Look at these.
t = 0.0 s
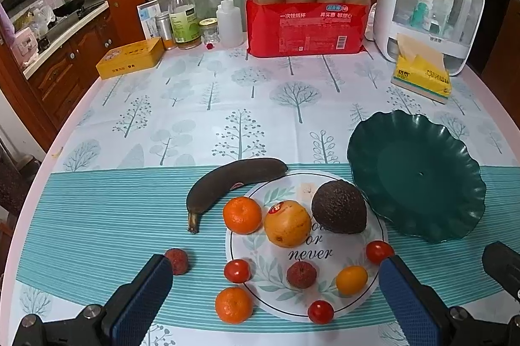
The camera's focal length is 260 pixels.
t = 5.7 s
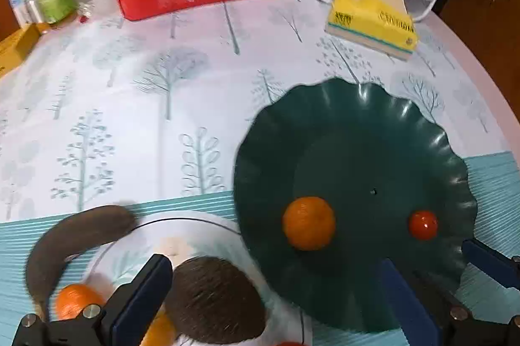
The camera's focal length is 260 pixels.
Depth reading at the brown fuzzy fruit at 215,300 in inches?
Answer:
5.4
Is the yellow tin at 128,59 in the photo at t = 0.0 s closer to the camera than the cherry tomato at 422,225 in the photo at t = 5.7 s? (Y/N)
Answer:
N
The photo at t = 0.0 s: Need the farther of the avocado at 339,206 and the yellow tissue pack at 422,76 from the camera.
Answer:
yellow tissue pack
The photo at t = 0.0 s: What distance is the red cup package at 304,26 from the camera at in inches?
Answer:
18.9
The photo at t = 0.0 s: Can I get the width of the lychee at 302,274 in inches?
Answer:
1.3
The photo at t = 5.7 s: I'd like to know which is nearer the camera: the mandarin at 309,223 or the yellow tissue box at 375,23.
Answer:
mandarin
